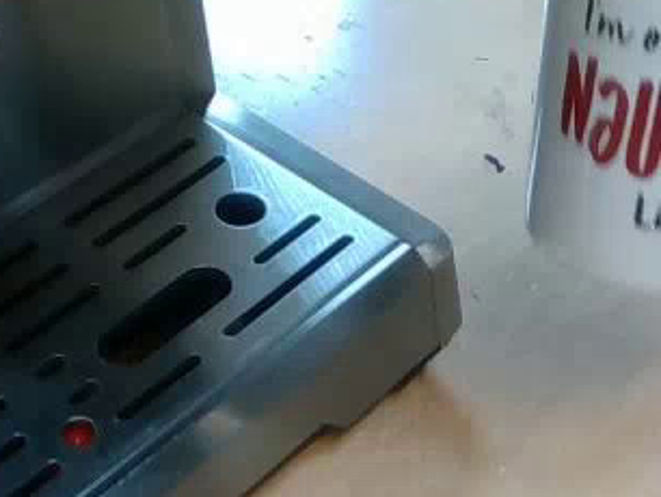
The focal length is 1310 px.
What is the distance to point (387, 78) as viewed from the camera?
2.091 feet

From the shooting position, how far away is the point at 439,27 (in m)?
0.671

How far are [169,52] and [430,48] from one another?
19.5cm

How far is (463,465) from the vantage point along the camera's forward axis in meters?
0.470

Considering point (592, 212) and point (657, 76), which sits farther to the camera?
point (592, 212)

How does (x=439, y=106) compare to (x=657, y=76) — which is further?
(x=439, y=106)

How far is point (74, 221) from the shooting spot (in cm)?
46.9

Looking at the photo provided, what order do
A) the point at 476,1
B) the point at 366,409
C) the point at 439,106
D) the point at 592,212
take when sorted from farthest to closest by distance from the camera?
the point at 476,1 > the point at 439,106 > the point at 366,409 > the point at 592,212

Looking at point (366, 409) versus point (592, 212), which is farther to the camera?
point (366, 409)

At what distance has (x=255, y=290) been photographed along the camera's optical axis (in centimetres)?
45.0

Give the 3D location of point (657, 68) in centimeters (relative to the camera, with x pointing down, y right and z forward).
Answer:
(-4.4, 8.1, 33.3)

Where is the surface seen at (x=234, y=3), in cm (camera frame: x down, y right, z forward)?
(-12.2, -4.8, 67.4)

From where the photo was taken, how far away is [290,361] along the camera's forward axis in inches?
16.99

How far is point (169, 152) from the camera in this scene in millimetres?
500

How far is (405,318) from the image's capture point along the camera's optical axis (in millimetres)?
467

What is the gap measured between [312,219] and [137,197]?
0.210 feet

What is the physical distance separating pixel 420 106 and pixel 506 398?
0.588 feet

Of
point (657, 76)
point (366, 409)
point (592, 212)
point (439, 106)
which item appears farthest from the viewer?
point (439, 106)

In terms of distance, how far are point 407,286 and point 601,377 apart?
97mm

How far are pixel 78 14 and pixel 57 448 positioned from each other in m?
0.148

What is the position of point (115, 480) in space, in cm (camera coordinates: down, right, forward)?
(7.0, -6.5, 39.1)

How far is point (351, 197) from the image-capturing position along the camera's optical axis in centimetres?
49.2

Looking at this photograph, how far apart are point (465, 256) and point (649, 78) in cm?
22.2
